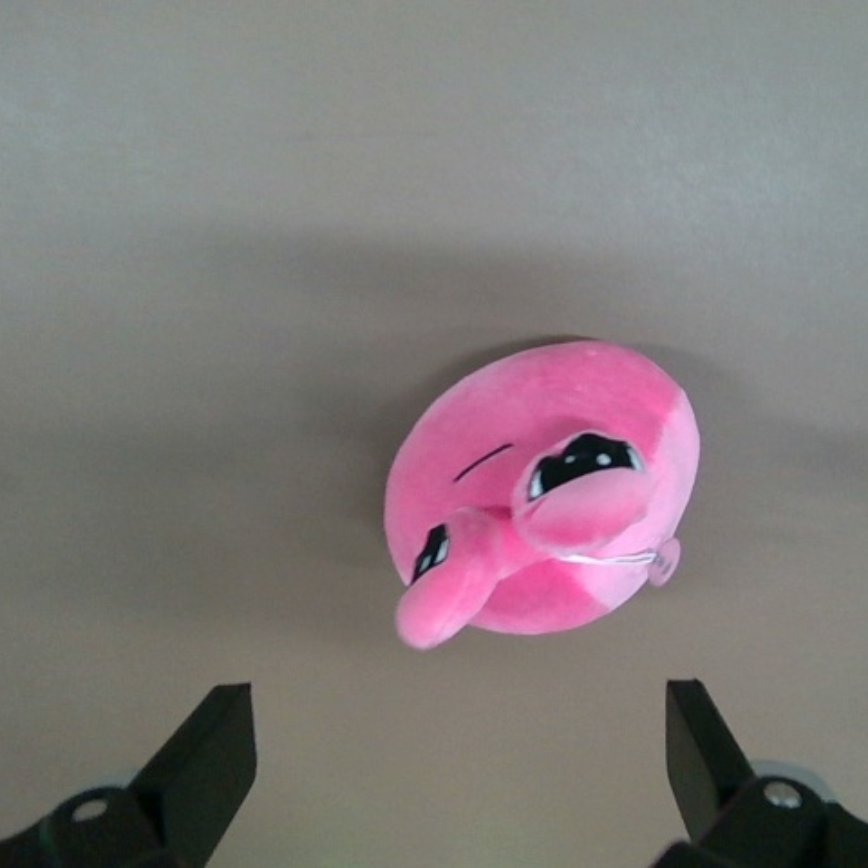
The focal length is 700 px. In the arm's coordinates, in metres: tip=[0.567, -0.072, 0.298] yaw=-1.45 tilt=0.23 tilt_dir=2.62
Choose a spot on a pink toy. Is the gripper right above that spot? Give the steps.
Pink toy: pixel (541, 483)
Where the gripper would land: (521, 482)
Offset right in the image ≈ 0.009 m
Offset up in the image ≈ 0.001 m
Image right, in the arm's axes = (cos(yaw), sin(yaw)) = (cos(-1.45), sin(-1.45)) = (0.121, -0.993)
Image up, in the arm's axes = (-sin(yaw), cos(yaw)) = (0.993, 0.121)
Move = offset right · image right + offset up · image up = 0.009 · (0.121, -0.993) + 0.001 · (0.993, 0.121) = (0.002, -0.009) m
New position = tip + move = (0.567, -0.072) + (0.002, -0.009) = (0.569, -0.081) m
Length of the move = √(0.002² + (-0.009)²) = 0.009 m
Lined up (within 0.02 m)? 0.009 < 0.02, so yes
